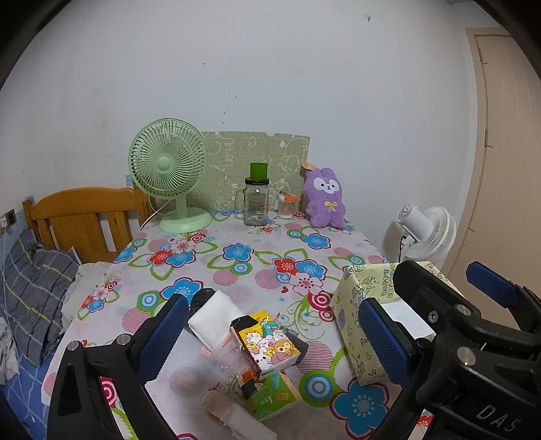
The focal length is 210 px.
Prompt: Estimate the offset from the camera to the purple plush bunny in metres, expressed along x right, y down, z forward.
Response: 0.169, -0.118, 0.649

